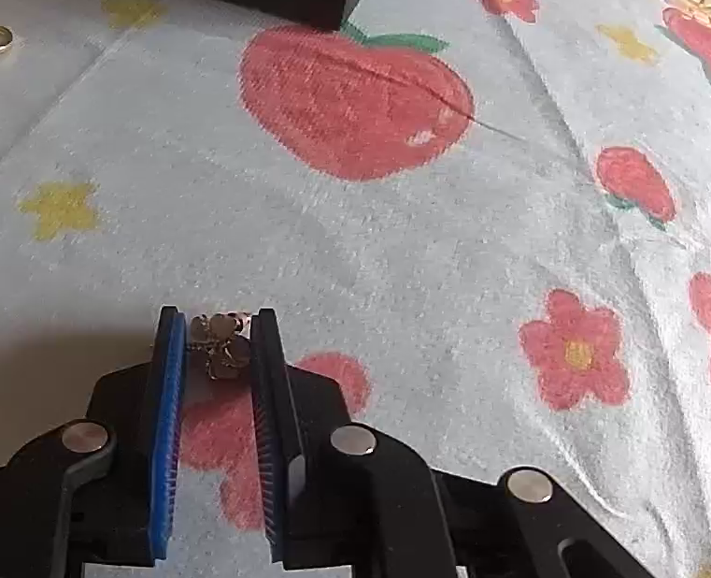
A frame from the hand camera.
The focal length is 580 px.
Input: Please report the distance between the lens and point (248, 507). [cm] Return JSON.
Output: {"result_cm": 11.3}
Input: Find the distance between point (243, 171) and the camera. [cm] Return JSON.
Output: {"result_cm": 15.4}
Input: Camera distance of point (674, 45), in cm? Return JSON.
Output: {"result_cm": 24.1}
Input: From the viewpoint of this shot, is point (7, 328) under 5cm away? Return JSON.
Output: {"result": false}
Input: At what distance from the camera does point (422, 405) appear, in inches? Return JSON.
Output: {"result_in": 5.2}
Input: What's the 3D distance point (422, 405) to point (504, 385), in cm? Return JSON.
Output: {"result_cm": 2.2}
